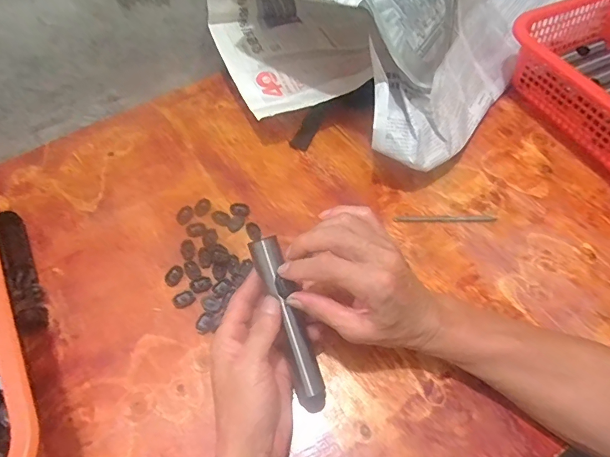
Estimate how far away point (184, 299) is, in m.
0.419
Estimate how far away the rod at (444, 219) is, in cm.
48.6
